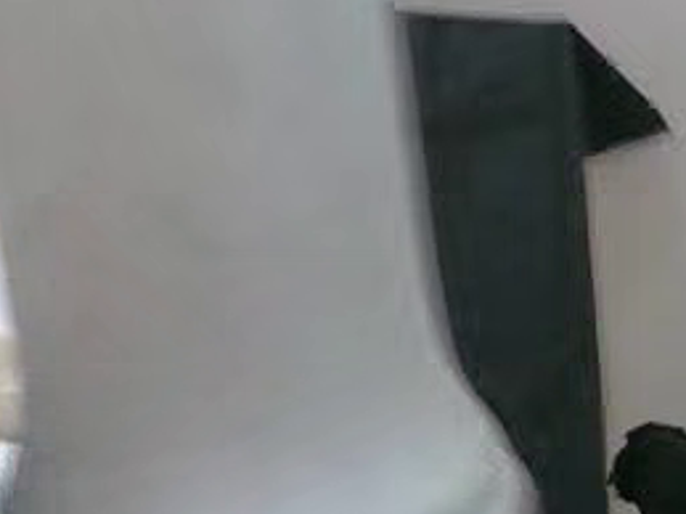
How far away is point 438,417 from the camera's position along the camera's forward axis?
9.4 centimetres

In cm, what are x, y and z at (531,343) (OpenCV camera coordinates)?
(6.3, 3.0, 37.1)

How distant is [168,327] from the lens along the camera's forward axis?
8.4 cm

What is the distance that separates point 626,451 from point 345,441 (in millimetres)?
29

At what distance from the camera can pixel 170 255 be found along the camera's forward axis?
0.271 ft

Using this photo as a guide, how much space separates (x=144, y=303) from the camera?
8.4 cm

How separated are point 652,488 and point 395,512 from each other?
0.025 metres

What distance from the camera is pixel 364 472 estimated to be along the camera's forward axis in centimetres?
8.7

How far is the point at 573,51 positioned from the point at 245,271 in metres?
0.622

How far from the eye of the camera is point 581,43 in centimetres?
69.6

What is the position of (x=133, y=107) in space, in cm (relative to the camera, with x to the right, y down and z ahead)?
(-1.6, -1.1, 8.0)

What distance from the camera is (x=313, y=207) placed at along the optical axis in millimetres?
85

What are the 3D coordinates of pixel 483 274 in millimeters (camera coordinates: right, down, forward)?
(52, 7, 415)

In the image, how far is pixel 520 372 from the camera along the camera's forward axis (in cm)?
35.6

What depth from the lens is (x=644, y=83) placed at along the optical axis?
2.516 ft

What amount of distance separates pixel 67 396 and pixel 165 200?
0.019m

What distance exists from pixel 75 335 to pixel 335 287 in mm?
21

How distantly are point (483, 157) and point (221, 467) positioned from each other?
442 mm
